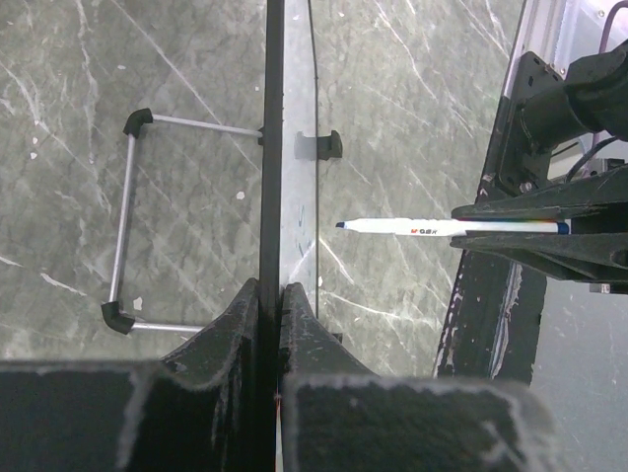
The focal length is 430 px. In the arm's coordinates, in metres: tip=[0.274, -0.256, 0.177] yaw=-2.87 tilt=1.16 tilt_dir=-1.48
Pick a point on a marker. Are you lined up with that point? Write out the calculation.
Marker: pixel (443, 227)
Going straight down, the gripper lands at: (189, 314)
Gap right in the image ≈ 0.117 m
Gap up in the image ≈ 0.046 m
Image right, in the arm's axes = (cos(yaw), sin(yaw)) = (cos(-2.87), sin(-2.87)) = (-0.963, -0.268)
Image up, in the arm's axes = (-sin(yaw), cos(yaw)) = (0.268, -0.963)
Move = gap right · image right + gap up · image up = 0.117 · (-0.963, -0.268) + 0.046 · (0.268, -0.963) = (-0.100, -0.076) m
New position = tip + move = (0.274, -0.256) + (-0.100, -0.076) = (0.174, -0.332) m
Length of the move = √((-0.100)² + (-0.076)²) = 0.126 m
Lined up (within 0.02 m)? 0.126 ≥ 0.02, so no
